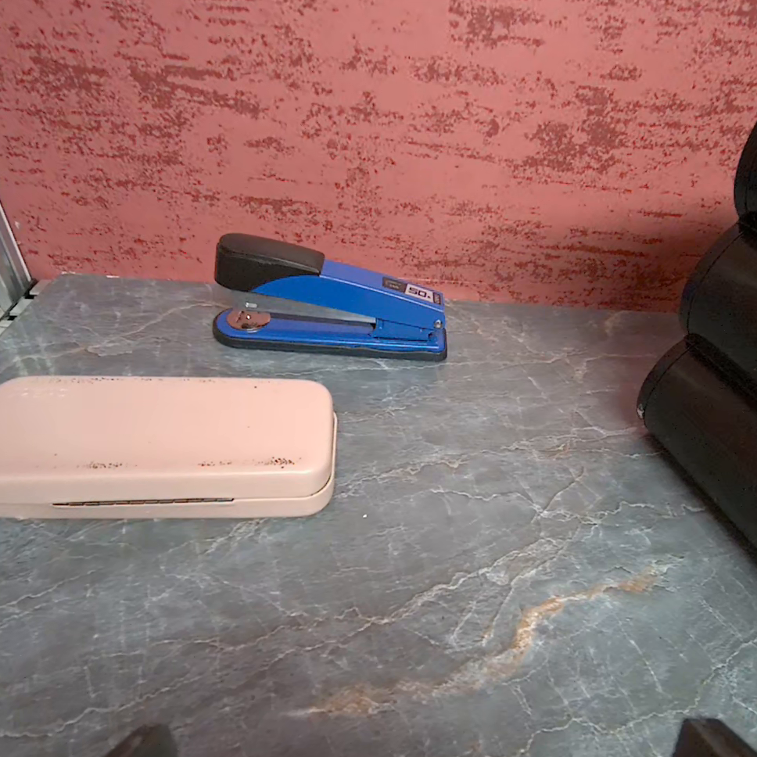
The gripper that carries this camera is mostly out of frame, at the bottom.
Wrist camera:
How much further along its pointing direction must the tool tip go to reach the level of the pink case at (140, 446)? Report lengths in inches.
6.0
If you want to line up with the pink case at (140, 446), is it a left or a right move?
left
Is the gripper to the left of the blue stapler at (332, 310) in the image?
No.
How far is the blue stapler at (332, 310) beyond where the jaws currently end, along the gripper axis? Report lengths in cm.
28.7
